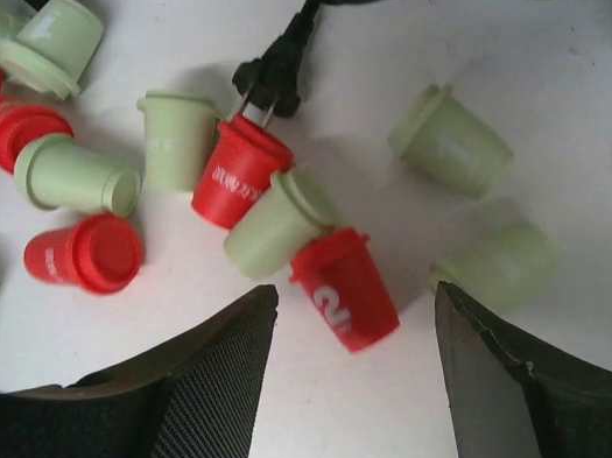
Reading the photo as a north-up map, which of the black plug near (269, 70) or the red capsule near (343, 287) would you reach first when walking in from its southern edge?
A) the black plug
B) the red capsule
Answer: B)
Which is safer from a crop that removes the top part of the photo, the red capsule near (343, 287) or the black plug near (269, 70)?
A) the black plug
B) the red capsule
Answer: B)
